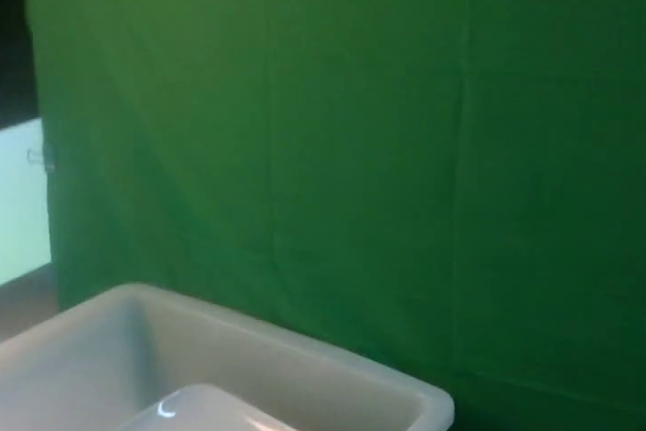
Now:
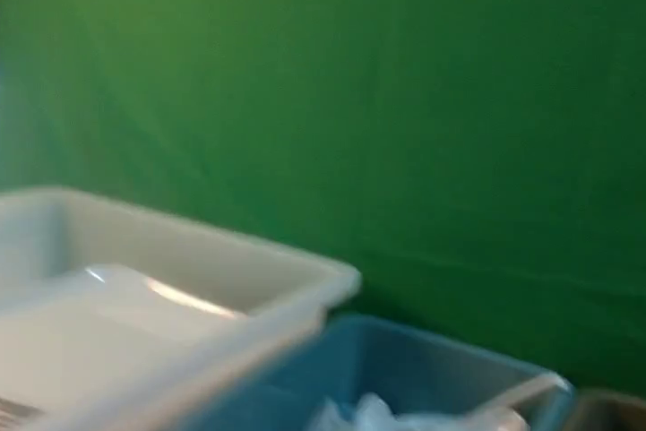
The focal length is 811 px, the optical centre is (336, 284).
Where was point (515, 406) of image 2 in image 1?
out of view
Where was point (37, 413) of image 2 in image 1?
out of view
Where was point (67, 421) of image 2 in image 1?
out of view
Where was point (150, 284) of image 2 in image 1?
[246, 414]
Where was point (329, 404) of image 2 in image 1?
out of view
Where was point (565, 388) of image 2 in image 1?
out of view
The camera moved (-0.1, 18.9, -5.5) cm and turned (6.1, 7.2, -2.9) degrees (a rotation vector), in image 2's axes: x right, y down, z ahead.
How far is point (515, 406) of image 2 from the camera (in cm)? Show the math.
In image 1: out of view, so can't triangulate
Depth by eye ≈ 68.3 cm
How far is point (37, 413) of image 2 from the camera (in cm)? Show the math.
In image 1: out of view, so can't triangulate
Depth by eye ≈ 54.6 cm
